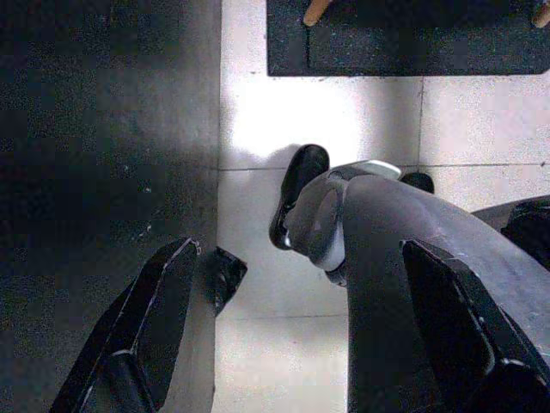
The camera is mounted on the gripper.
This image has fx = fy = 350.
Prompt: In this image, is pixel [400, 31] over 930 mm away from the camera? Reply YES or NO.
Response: NO

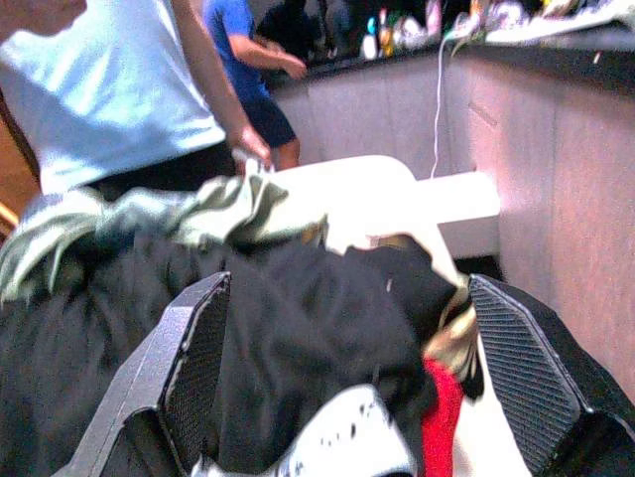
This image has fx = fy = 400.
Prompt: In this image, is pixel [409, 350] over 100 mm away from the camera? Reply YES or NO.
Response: YES

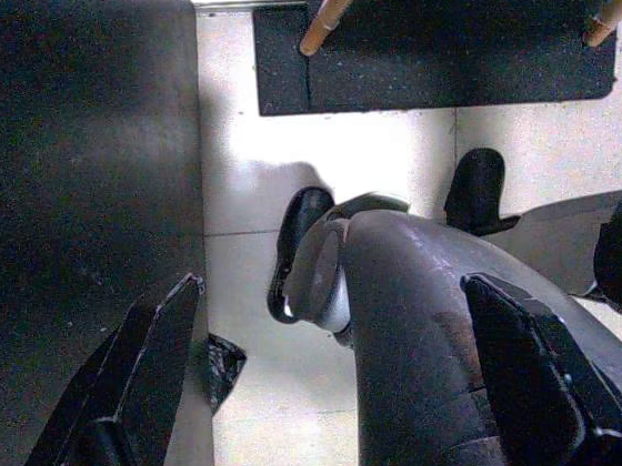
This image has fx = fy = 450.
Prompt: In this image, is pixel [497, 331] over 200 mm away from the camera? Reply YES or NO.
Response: NO

